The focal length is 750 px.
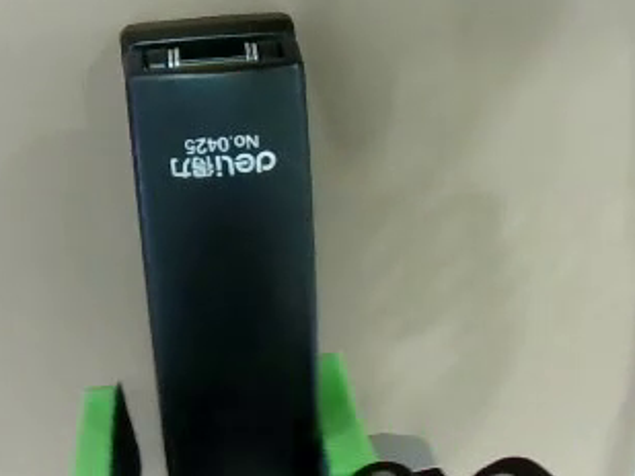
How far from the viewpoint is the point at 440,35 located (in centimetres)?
16.5

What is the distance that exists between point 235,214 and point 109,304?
58 mm

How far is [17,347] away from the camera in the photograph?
0.17 m

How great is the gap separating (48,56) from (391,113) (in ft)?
0.26

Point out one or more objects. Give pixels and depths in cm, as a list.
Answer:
- stapler [222,292]: 13.0 cm

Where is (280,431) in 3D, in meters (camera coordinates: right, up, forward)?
(-0.006, -0.036, 0.137)

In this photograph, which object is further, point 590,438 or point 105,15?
point 590,438

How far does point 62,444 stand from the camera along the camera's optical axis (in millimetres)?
183

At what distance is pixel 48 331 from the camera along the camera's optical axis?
168 millimetres

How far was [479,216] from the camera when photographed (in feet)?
0.62

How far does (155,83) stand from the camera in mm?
119

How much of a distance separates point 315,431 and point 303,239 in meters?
0.04

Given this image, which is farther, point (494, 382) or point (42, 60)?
point (494, 382)

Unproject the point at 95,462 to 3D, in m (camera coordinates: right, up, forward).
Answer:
(-0.037, -0.039, 0.119)

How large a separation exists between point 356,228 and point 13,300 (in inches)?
3.28

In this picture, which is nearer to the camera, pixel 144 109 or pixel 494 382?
pixel 144 109

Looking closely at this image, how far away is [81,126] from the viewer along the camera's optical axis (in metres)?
0.15

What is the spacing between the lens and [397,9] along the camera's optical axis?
15.9 cm
